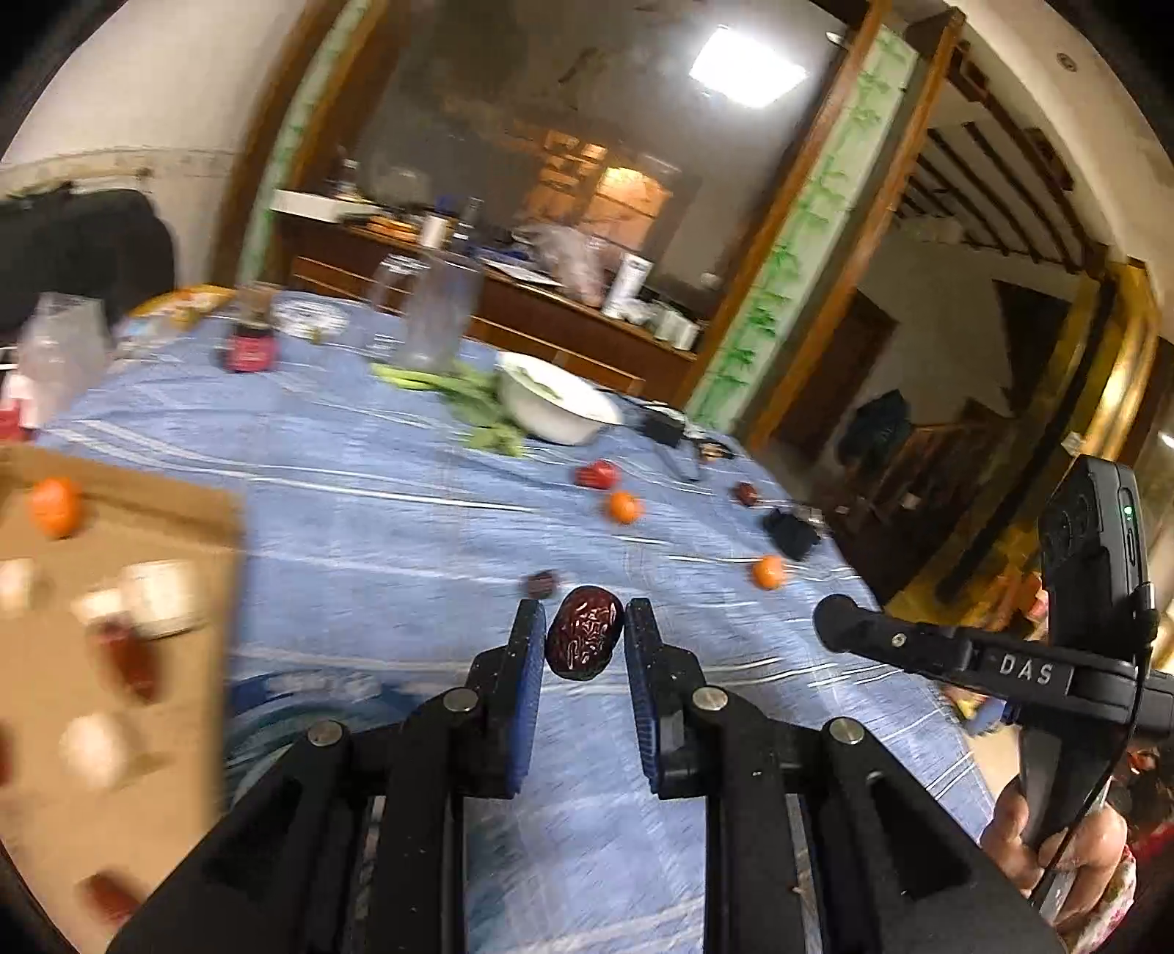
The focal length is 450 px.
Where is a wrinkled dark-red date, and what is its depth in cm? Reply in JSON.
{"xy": [588, 621], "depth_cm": 11.2}
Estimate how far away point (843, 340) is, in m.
4.10
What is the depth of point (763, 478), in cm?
73.8
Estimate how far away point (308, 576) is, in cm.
22.0
